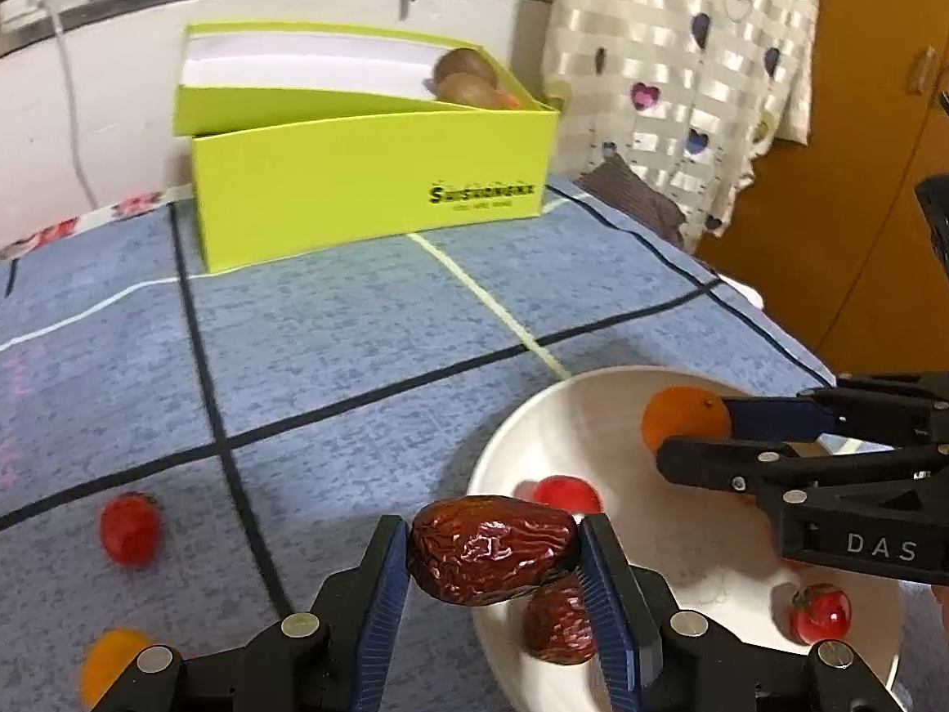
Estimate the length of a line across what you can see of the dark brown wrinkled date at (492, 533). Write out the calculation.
Real span ≈ 2.5 cm
Edges: (492, 496), (492, 603)
Apparent span = 603 - 496 = 107 px
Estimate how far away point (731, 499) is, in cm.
20.9
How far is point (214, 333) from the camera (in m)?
0.247
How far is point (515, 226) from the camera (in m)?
0.377
